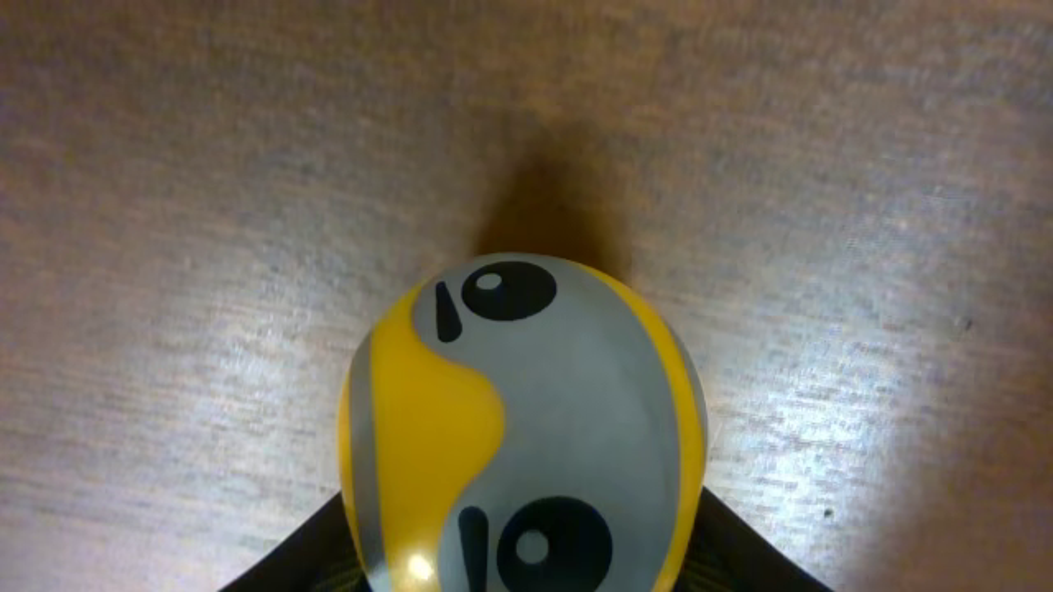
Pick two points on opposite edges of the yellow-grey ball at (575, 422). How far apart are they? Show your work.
Physical span ≈ 4.8 cm
Edge pixels: (339, 422), (705, 422)
Span in pixels = 705 - 339 = 366 px
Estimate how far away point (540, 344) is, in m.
0.068
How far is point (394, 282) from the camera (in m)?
0.110
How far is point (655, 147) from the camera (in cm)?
9.1
